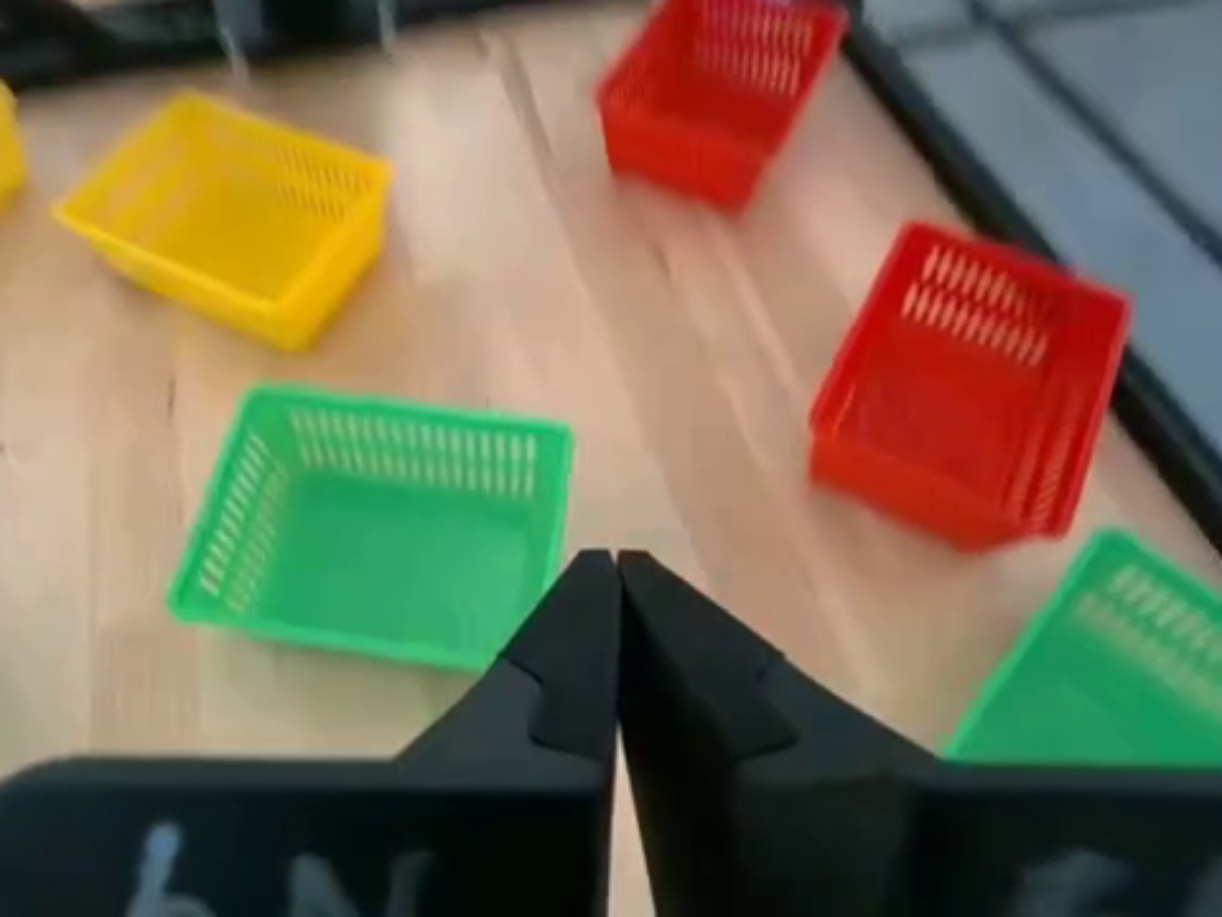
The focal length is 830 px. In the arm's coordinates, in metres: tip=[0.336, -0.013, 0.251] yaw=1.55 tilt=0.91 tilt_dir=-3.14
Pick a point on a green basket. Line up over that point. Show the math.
Green basket: pixel (383, 518)
Going straight down, the gripper lands at: (572, 847)
Offset right in the picture ≈ -0.089 m
Offset up in the picture ≈ 0.146 m
Picture right, in the arm's axes = (cos(yaw), sin(yaw)) = (cos(1.55), sin(1.55)) = (0.021, 1.000)
Picture up, in the arm's axes = (-sin(yaw), cos(yaw)) = (-1.000, 0.021)
Move = offset right · picture right + offset up · picture up = -0.089 · (0.021, 1.000) + 0.146 · (-1.000, 0.021) = (-0.148, -0.086) m
New position = tip + move = (0.336, -0.013) + (-0.148, -0.086) = (0.188, -0.099) m
Distance to move = √((-0.148)² + (-0.086)²) = 0.171 m
Lined up before the move (within 0.02 m)? 0.171 ≥ 0.02, so no
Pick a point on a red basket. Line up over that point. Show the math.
Red basket: pixel (966, 393)
Going straight down, the gripper lands at: (572, 847)
Offset right in the picture ≈ 0.215 m
Offset up in the picture ≈ 0.218 m
Picture right, in the arm's axes = (cos(yaw), sin(yaw)) = (cos(1.55), sin(1.55)) = (0.021, 1.000)
Picture up, in the arm's axes = (-sin(yaw), cos(yaw)) = (-1.000, 0.021)
Move = offset right · picture right + offset up · picture up = 0.215 · (0.021, 1.000) + 0.218 · (-1.000, 0.021) = (-0.213, 0.220) m
New position = tip + move = (0.336, -0.013) + (-0.213, 0.220) = (0.123, 0.207) m
Distance to move = √((-0.213)² + 0.220²) = 0.306 m
Lined up before the move (within 0.02 m)? 0.306 ≥ 0.02, so no
